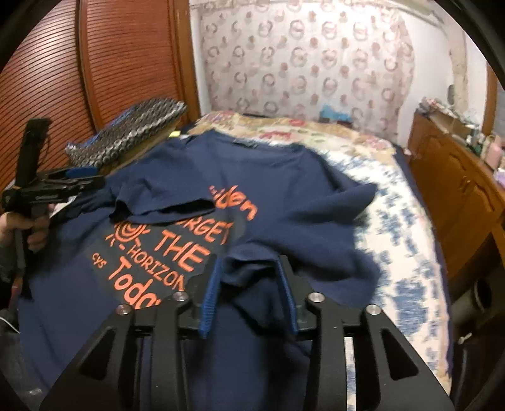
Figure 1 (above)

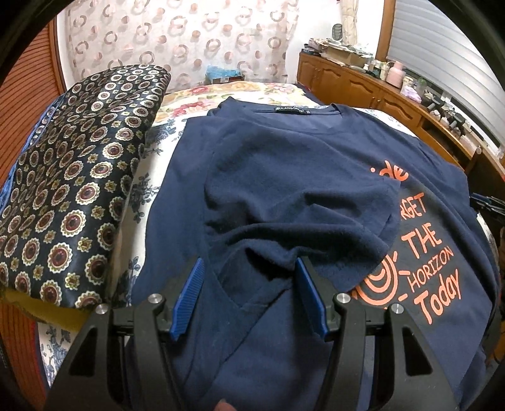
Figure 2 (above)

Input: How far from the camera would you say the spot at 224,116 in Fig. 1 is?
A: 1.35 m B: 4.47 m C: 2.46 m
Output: A
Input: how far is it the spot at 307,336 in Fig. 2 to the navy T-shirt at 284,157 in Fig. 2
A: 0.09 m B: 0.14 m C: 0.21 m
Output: B
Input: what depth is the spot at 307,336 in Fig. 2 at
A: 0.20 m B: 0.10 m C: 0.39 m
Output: B
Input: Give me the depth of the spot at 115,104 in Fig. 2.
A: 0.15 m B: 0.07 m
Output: A
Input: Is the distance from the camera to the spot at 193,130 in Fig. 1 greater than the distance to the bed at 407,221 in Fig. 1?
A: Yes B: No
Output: A
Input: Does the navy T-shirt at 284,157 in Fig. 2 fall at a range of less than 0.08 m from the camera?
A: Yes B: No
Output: B
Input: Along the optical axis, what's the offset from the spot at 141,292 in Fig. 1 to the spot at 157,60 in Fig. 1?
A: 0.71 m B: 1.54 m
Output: A
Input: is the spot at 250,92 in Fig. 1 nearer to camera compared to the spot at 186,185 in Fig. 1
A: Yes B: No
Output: B
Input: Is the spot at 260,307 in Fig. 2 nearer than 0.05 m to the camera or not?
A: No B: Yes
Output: A
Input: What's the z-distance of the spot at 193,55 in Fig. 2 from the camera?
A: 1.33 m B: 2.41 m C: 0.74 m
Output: A
